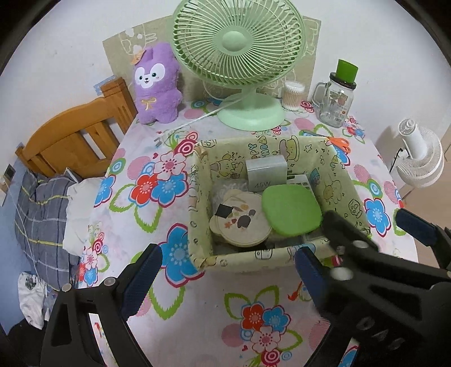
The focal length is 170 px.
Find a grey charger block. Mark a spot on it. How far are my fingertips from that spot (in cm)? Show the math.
Where the fingertips would meet: at (227, 242), depth ~ 13.1 cm
Grey charger block: at (266, 171), depth ~ 23.0 cm
Forward = object depth - fingertip depth = 23.0 - 13.1 = 9.9 cm
Right of the fingertips ~ 5.3 cm
Down from the fingertips ~ -7.0 cm
Straight-line distance = sqrt(forward**2 + right**2 + down**2) = sqrt(9.9**2 + 5.3**2 + (-7.0)**2) = 13.2 cm
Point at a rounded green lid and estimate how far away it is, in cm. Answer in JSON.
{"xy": [291, 210], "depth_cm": 21.0}
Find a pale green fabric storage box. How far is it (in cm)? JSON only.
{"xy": [202, 198], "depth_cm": 20.3}
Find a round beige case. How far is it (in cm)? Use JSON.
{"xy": [242, 223], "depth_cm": 21.1}
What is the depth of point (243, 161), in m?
0.25
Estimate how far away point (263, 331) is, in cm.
18.0
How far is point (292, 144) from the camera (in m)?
0.23
